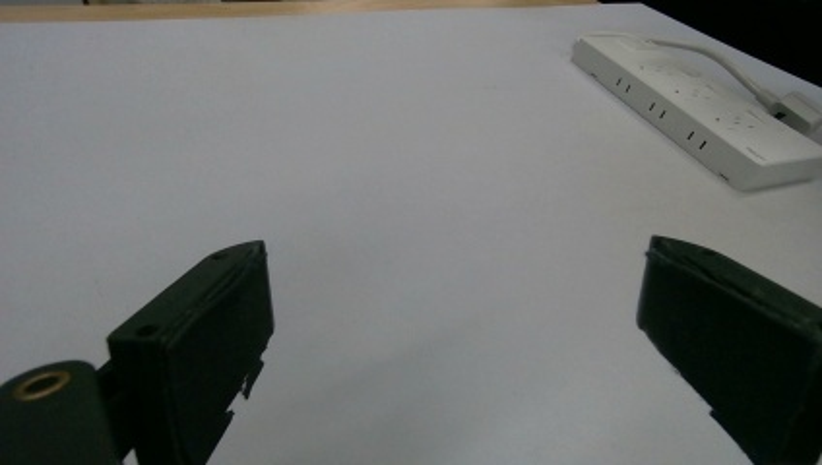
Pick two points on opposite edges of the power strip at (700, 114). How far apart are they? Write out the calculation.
Physical size ≈ 21.2 cm
Opposite edges: (587, 37), (797, 180)
Size in the image = √((797 - 587)² + (180 - 37)²) = 254 px
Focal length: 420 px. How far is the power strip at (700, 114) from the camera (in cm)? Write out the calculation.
Depth = focal length · physical size / size in the image = 420 · 21.2 / 254 = 35.1 cm
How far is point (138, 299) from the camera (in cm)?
16.9
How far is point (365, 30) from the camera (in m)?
0.400
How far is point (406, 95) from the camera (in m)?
0.322
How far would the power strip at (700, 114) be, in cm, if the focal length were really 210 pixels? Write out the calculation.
Depth = focal length · physical size / size in the image = 210 · 21.2 / 254 = 17.5 cm
